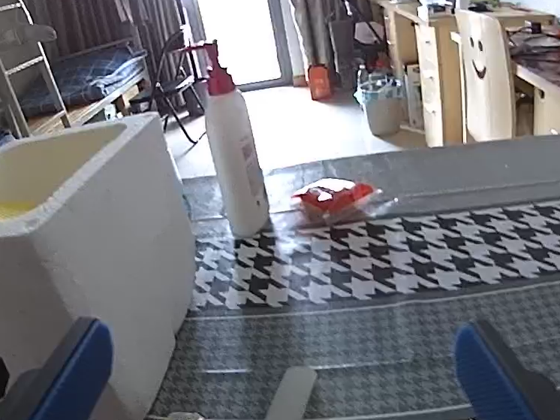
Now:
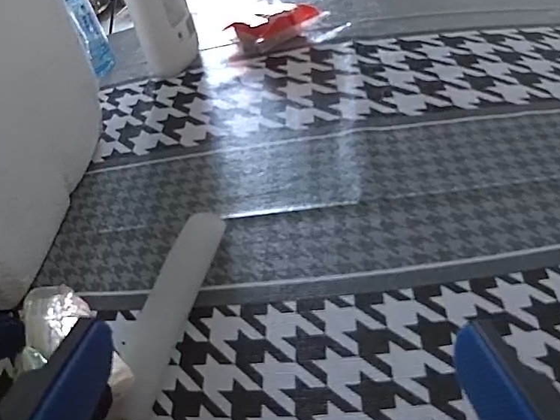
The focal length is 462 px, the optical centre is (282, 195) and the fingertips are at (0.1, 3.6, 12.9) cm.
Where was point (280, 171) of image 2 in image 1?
[352, 334]
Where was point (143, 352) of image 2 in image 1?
out of view
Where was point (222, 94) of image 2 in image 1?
[296, 261]
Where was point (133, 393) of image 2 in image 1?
out of view
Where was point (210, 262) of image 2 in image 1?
[306, 402]
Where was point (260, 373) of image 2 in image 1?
out of view
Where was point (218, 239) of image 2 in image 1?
[310, 385]
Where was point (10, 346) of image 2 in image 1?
out of view
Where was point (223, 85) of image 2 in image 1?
[296, 252]
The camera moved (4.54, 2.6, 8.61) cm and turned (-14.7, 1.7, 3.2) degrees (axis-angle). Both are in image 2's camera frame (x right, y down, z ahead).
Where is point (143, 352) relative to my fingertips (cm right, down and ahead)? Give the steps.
Match in image 1: out of view, so can't triangulate
Depth ≈ 17.7 cm
Right of the camera ≈ -5.7 cm
Down from the camera ≈ 6.5 cm
Offset = (right, down, depth) − fingertips = (-5.7, 6.5, 17.7) − (0.1, 3.6, 12.9) = (-5.8, 2.9, 4.8) cm
Between the fingers? no
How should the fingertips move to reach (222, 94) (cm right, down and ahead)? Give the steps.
Match in image 1: (296, 261)
Lens distortion: small
With the camera's turn undone = (296, 261) rotated by (14.7, -1.7, -3.2) degrees = (283, 141)
Disparity in x = 283 − 222 = 61 px
Pixels from centre = 283 − 282 = 1 px
Depth = (focal length × move right − pixels from centre × move ahead) ÷ disparity = (462 × 4.54 − 1 × 8.61) ÷ 61 = (2097.48 − 8.61) ÷ 61 = 2088.87 ÷ 61 = 34.2 cm
Right of the camera ≈ -4.6 cm
Down from the camera ≈ -7.7 cm
Offset = (right, down, depth) − fingertips = (-4.6, -7.7, 34.2) − (0.1, 3.6, 12.9) = (-4.7, -11.3, 21.3) cm
Between the fingers? no
